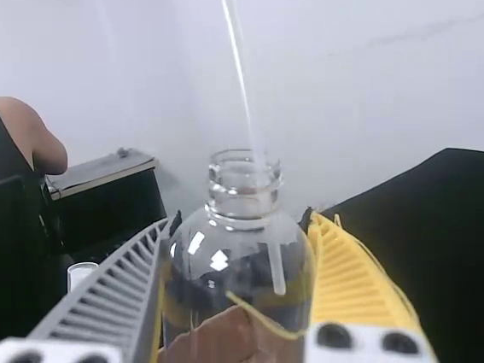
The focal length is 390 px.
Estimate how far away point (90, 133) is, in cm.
148.4
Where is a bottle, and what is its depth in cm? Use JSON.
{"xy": [238, 269], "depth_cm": 10.7}
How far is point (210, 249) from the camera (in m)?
0.110
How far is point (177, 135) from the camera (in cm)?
143.6
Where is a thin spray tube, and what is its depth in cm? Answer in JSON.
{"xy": [274, 265], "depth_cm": 10.6}
